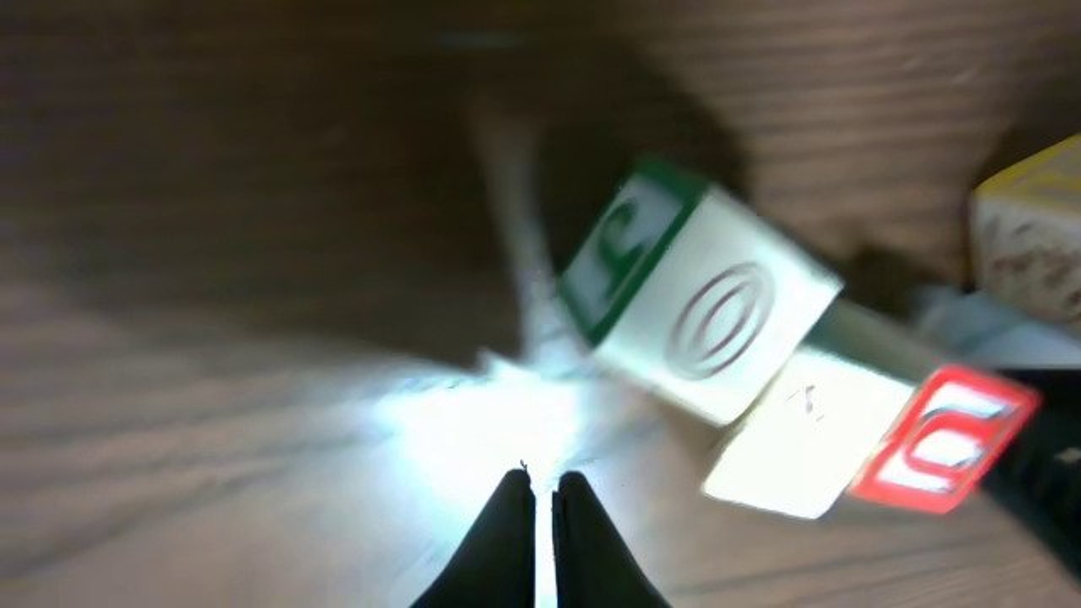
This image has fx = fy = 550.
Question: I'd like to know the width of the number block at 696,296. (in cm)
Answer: About 4.0 cm.

